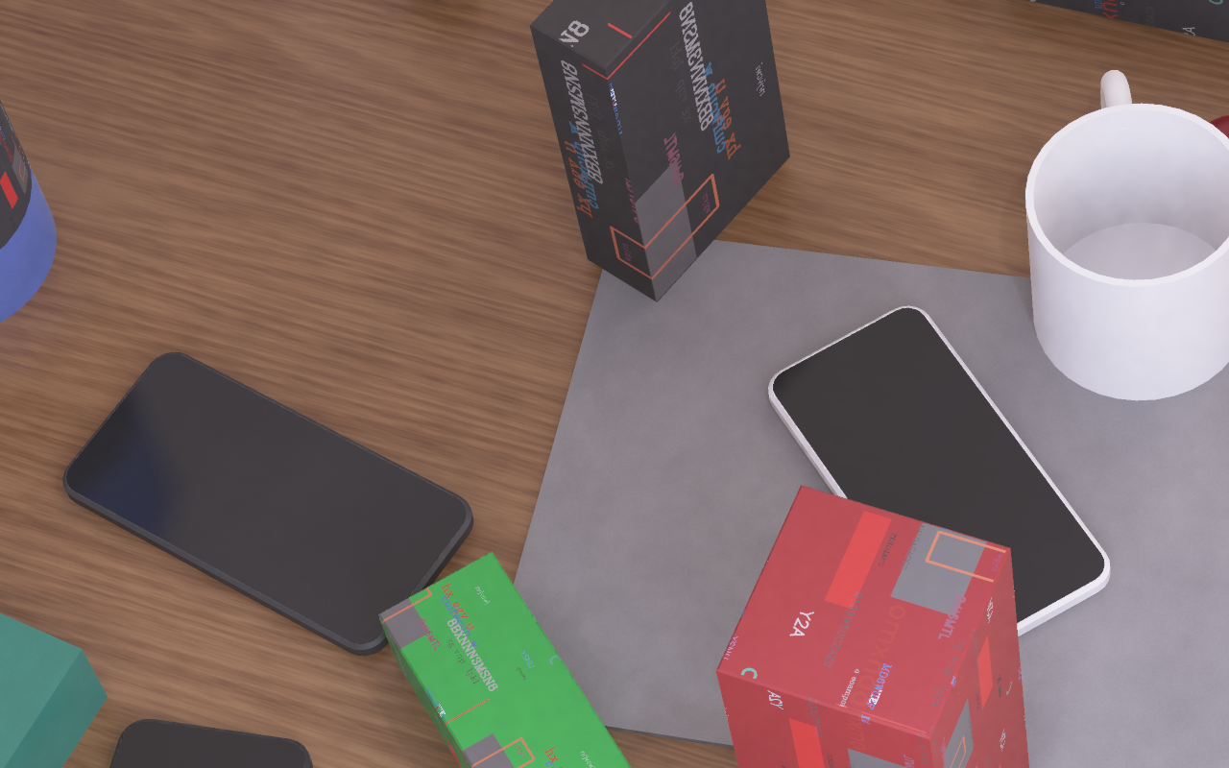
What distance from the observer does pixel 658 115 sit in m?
1.412

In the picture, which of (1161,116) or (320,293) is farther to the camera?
(320,293)

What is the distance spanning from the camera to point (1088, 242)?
1.476 meters

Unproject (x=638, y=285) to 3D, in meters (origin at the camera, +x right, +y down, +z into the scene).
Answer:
(0.010, -0.040, 1.492)

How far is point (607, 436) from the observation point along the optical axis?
4.795 ft

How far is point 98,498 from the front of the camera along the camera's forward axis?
1471 mm

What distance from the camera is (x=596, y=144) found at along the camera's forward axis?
141.6cm

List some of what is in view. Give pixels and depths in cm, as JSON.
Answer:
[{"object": "mug", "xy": [1132, 226], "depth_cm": 147.7}]

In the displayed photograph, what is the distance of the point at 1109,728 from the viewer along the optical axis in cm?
136.3

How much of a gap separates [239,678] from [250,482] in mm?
84

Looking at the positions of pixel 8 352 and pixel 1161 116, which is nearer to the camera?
pixel 1161 116

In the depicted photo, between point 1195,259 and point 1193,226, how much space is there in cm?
1.4

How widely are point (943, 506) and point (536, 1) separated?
0.319 metres

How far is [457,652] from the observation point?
137.4cm

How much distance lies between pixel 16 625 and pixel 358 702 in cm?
13.5

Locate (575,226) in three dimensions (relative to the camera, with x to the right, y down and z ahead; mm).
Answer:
(-16, -66, 1522)

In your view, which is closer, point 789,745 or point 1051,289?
point 789,745

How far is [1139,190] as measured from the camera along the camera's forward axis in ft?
4.785
